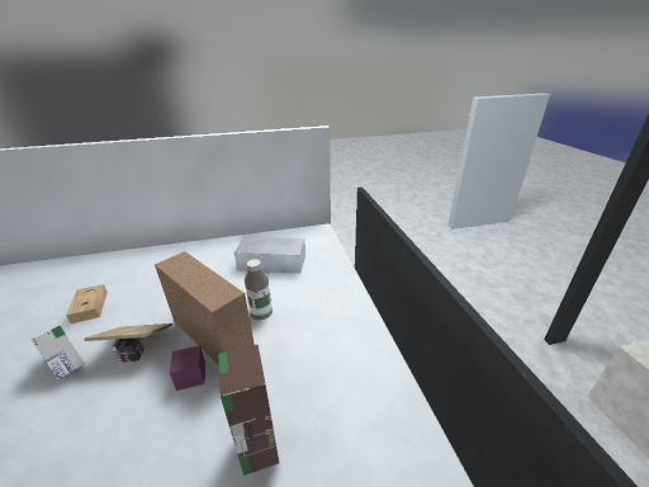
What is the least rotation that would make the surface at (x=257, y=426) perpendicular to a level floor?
about 0°

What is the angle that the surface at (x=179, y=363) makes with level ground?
about 1°

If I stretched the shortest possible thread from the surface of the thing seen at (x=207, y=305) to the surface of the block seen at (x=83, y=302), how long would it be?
about 19.6cm

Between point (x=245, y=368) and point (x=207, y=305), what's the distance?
about 19.9cm

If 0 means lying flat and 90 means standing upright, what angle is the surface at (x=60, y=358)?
about 52°

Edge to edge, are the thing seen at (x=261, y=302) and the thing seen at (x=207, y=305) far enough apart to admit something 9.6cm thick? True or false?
false

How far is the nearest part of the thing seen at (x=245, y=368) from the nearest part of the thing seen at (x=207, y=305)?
about 12.8cm

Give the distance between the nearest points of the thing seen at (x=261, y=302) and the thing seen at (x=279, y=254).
about 14.3cm

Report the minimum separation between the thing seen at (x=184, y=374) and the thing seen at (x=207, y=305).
about 1.5cm

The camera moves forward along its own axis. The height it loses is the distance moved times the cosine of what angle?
about 59°

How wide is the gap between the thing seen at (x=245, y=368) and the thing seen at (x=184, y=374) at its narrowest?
about 13.3cm

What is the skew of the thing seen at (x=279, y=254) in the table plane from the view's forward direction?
about 84°

